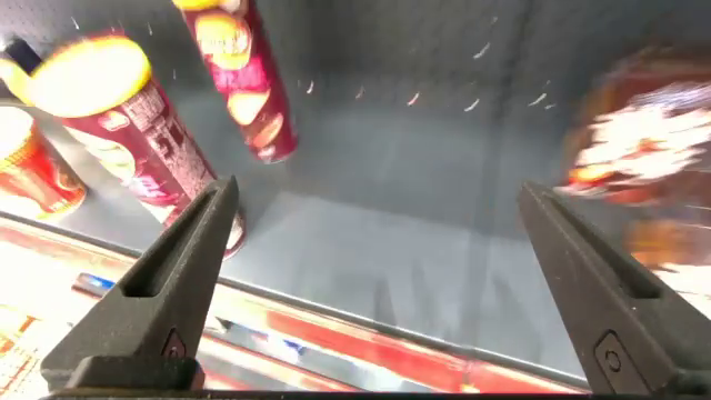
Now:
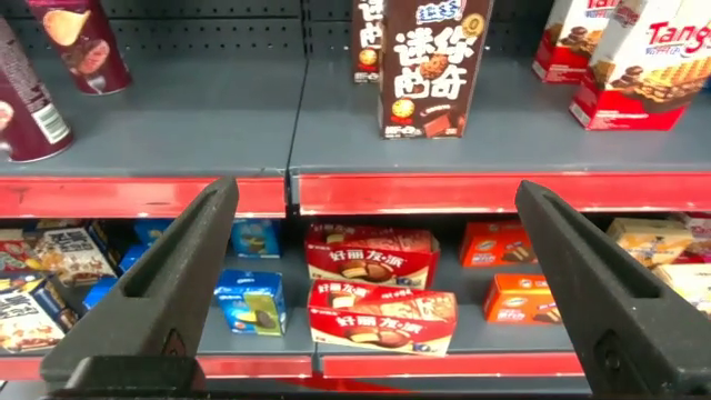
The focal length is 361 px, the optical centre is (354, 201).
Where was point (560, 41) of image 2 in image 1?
out of view
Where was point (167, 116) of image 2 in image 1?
[333, 210]
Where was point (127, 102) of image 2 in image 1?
[294, 178]
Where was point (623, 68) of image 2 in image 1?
out of view
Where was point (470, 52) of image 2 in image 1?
out of view
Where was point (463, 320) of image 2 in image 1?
out of view
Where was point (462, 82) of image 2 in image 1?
out of view
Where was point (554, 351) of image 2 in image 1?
out of view
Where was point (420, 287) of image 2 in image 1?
hidden
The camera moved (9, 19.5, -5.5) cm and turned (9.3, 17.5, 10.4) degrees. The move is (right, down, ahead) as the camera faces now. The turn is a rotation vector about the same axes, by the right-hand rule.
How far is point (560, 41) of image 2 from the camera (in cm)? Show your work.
Match in image 1: out of view, so can't triangulate
Depth by eye: about 46.5 cm
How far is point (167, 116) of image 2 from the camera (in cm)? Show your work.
Match in image 1: (333, 210)
Lens distortion: small
Corrected for the turn = (333, 210) rotated by (-9.3, -17.5, -10.4) degrees = (223, 287)
Shift in y = 287 - 116 = 171 px
Pixels from centre = 287 - 201 = 86 px
Depth = (focal length * move down - pixels from centre * move ahead) / shift = (361 * 19.5 - 86 * (-5.5)) / 171 = (7039.5 - (-473)) / 171 = 7512.5 / 171 = 43.9 cm
